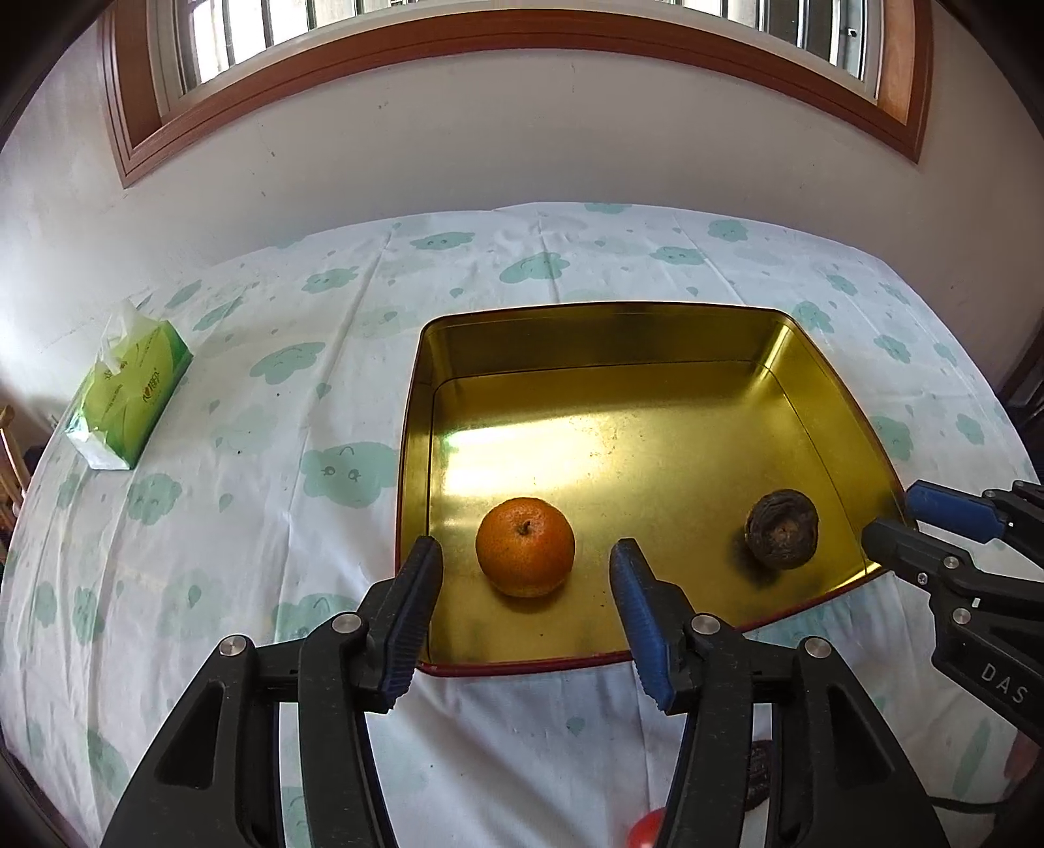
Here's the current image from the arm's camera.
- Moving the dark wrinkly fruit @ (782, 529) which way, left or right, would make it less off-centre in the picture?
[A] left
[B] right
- [A] left
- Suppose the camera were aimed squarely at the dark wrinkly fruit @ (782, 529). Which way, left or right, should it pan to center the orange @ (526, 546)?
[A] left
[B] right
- [A] left
